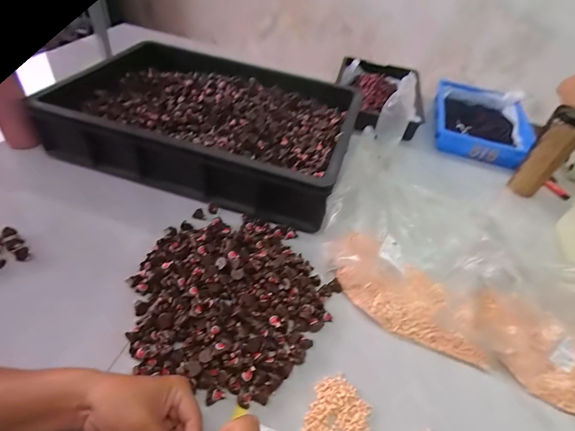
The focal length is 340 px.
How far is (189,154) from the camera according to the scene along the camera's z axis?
576 mm

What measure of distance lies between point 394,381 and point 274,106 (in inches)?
23.02

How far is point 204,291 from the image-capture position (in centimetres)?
49.7

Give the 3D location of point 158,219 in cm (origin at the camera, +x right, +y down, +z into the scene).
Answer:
(-27.8, 0.9, 72.8)

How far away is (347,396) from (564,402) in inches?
11.23

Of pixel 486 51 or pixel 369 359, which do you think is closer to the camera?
pixel 369 359

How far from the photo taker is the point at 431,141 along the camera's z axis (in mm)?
866

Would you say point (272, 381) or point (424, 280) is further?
point (424, 280)

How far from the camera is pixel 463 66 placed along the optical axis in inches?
75.10

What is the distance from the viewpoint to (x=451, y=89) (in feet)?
3.460

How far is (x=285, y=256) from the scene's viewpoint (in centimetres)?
55.2

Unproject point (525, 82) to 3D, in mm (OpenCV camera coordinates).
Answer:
(1336, -746, 1899)

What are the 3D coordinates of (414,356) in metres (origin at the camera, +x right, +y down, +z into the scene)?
(0.181, 0.201, 0.481)

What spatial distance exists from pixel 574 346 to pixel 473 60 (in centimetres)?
186.7

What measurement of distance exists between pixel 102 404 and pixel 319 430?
240mm

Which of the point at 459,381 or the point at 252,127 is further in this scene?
the point at 252,127

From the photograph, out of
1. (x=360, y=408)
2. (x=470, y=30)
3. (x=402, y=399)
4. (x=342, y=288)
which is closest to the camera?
(x=360, y=408)

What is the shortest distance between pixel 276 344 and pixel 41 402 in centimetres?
26.5

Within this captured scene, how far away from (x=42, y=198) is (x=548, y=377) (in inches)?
37.96

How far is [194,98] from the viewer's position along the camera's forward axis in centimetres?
76.4

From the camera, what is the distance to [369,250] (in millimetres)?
533

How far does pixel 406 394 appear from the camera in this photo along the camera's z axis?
0.465 metres

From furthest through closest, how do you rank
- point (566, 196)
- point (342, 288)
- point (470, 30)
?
point (470, 30) > point (566, 196) > point (342, 288)
